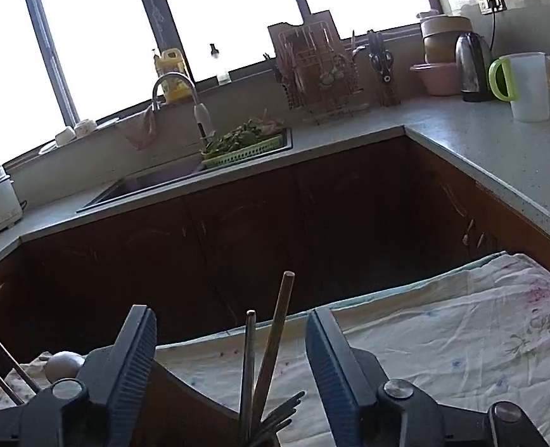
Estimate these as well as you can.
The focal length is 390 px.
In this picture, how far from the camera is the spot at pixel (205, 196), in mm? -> 1194 millimetres
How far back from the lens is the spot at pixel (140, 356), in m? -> 0.096 metres
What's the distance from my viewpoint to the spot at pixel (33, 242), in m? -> 1.275 metres
